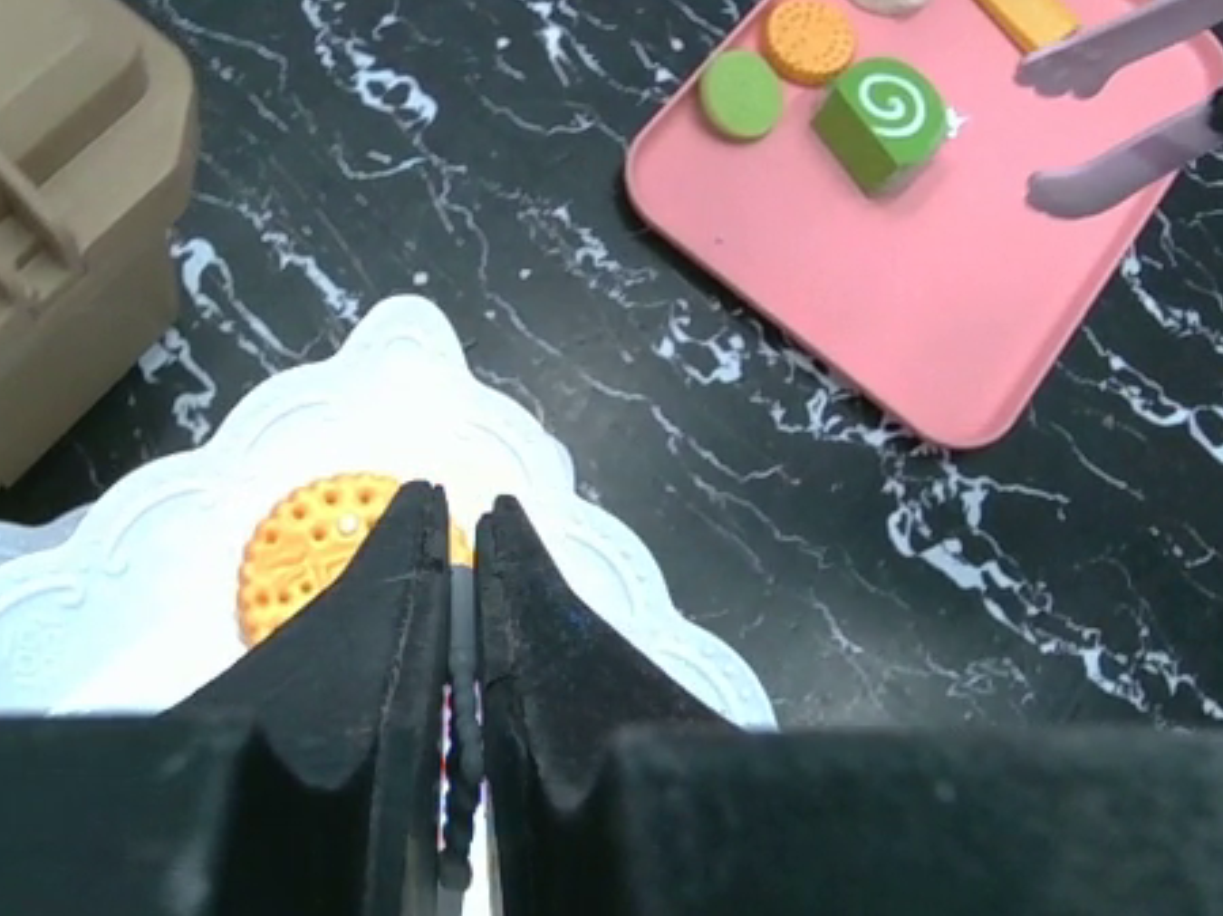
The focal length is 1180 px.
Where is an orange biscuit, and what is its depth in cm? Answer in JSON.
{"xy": [808, 42], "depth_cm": 59.6}
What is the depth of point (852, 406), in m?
0.55
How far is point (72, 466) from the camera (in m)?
0.49
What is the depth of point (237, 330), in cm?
52.3
